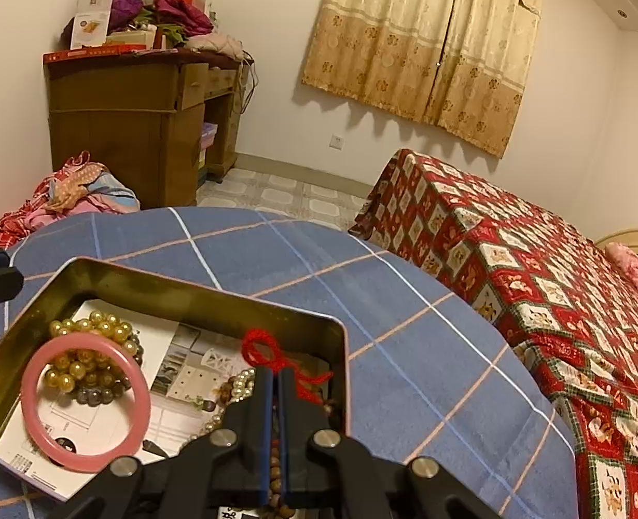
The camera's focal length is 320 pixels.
1. what is distance of the red patterned cover located at (540, 304) to the camera
I need it in inches. No need to be exact.
18
2. Out of point (374, 179) and the wooden cabinet located at (136, 117), which is closer in?
wooden cabinet located at (136, 117)
3. The gold-lined tin box located at (198, 299) and point (49, 391): distance in inches? No need to be exact.
5
4. 4.6 inches: is the gold-lined tin box located at (198, 299) farther than that from the camera? Yes or no?
Yes
5. Tell me if point (163, 236) is nearer to the camera than 20 inches. Yes or no?
Yes
6. Please estimate how far the red patterned cover located at (540, 304) lies from point (374, 179). I need it in inches. No need to be exact.
77
7. How far into the scene is point (49, 391), counting from the camera in inches? No need to be exact.
5
